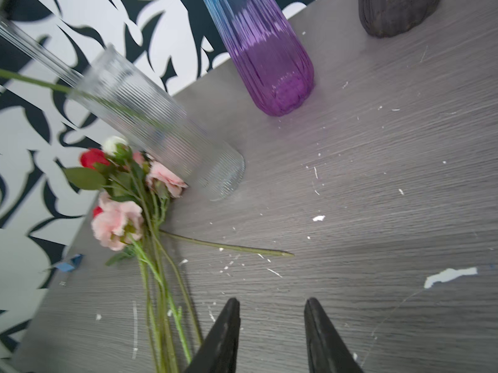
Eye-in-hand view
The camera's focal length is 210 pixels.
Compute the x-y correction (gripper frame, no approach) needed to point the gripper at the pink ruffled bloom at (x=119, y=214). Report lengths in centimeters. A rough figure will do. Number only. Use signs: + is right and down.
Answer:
[-25, 10]
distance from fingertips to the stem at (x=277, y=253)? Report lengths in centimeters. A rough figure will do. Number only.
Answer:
14
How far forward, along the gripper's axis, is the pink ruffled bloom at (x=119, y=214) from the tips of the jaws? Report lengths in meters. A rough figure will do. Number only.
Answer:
0.23
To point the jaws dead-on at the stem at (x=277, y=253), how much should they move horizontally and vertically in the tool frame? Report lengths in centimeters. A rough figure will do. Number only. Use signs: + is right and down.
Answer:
[1, 8]
